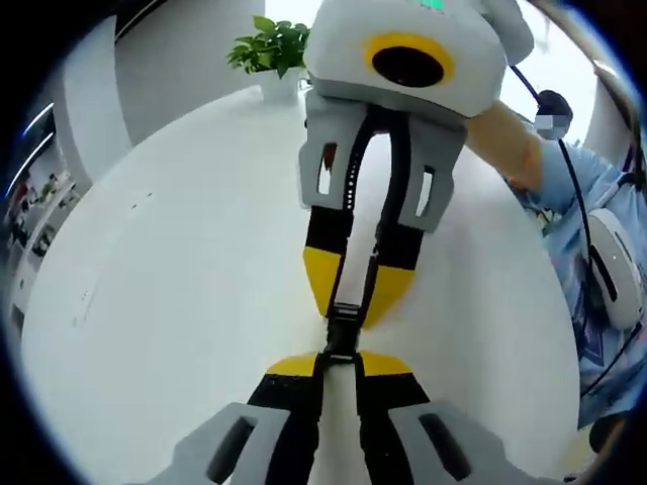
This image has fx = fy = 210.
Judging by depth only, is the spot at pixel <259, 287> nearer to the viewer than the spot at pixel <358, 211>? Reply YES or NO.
YES
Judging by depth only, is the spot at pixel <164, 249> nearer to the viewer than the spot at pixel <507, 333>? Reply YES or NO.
NO
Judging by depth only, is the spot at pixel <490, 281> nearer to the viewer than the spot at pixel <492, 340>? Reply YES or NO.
NO
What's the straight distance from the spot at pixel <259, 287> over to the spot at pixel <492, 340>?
18.6 cm
